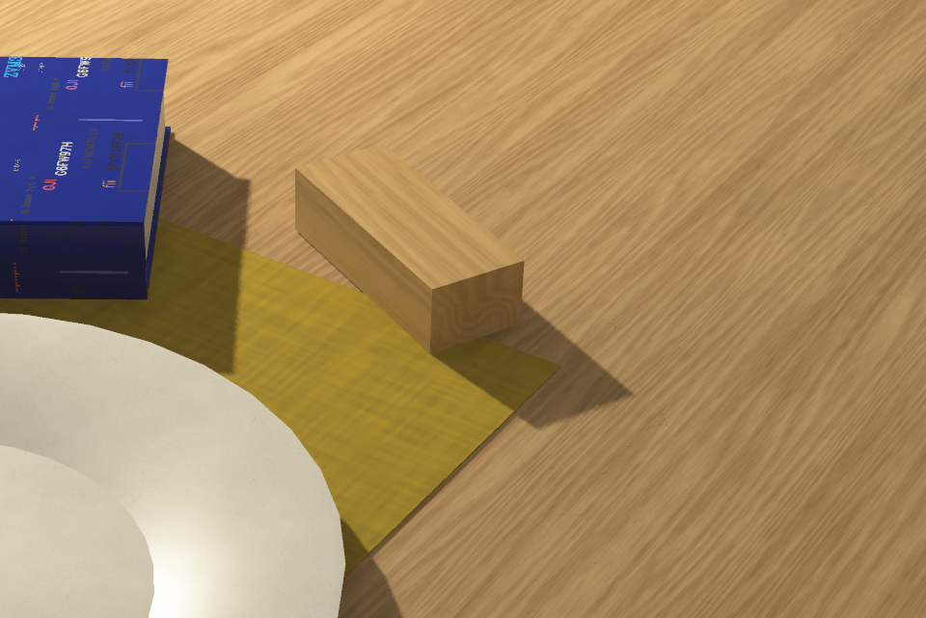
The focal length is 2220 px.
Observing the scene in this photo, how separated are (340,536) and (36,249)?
6.81 inches

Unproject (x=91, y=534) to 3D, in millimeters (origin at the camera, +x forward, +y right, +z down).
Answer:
(625, -105, 63)

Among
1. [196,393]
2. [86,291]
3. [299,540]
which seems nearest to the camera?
[299,540]

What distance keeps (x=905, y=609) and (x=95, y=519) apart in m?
0.229

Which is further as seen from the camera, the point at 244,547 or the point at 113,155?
the point at 113,155

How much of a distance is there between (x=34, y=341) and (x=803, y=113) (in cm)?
33.0

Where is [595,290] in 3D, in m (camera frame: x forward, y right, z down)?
(0.751, 0.045, -0.006)

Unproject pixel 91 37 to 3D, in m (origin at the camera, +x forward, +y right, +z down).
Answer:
(0.895, -0.150, -0.109)

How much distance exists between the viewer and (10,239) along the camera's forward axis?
2.359 ft

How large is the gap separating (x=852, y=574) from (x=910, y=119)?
11.13 inches

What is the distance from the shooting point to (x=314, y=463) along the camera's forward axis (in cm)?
63.8

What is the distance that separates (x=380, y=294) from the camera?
732 mm

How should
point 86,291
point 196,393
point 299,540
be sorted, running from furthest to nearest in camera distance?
point 86,291 → point 196,393 → point 299,540

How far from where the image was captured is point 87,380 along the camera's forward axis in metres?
0.674

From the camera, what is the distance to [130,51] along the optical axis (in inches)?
34.87

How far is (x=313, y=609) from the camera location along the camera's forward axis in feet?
1.922

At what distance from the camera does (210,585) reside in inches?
23.65

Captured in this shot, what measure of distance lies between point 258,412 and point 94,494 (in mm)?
54

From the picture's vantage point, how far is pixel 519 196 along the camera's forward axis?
2.630ft

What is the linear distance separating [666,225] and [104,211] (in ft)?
0.655

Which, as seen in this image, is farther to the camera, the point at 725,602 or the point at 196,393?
the point at 196,393

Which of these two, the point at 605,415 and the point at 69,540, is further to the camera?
the point at 605,415

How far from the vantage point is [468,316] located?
71.5 cm
